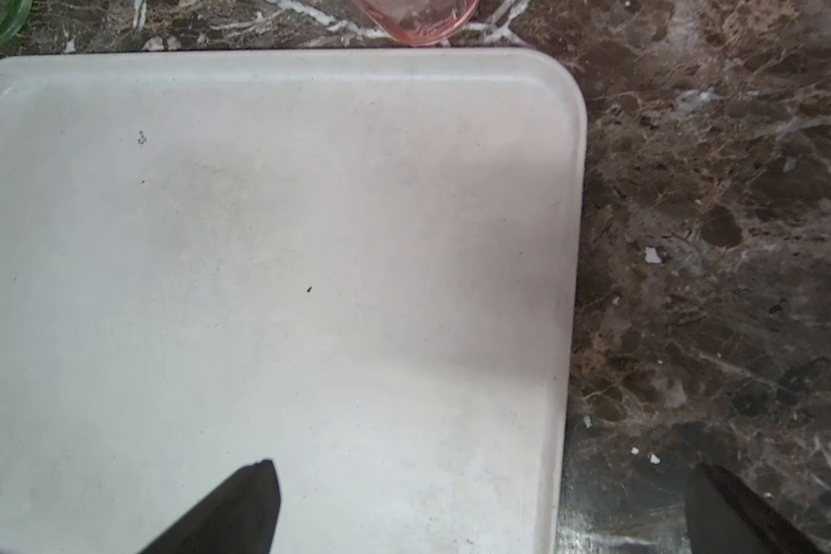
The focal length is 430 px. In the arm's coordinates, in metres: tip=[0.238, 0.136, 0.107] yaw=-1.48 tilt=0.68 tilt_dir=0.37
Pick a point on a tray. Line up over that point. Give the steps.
Tray: pixel (254, 252)
Spot straight below the gripper: (526, 409)
Gap right in the image ≈ -0.142 m
Gap up in the image ≈ 0.068 m
Image right, in the arm's axes = (cos(yaw), sin(yaw)) = (cos(-1.48), sin(-1.48)) = (0.091, -0.996)
Image up, in the arm's axes = (-sin(yaw), cos(yaw)) = (0.996, 0.091)
Move = gap right × image right + gap up × image up = -0.142 × (0.091, -0.996) + 0.068 × (0.996, 0.091) = (0.055, 0.148) m
Goal = tip + move = (0.238, 0.136) + (0.055, 0.148) = (0.293, 0.284) m
Length of the move = √(0.055² + 0.148²) = 0.158 m
Lined up before moving (within 0.02 m)? 0.158 ≥ 0.02, so no
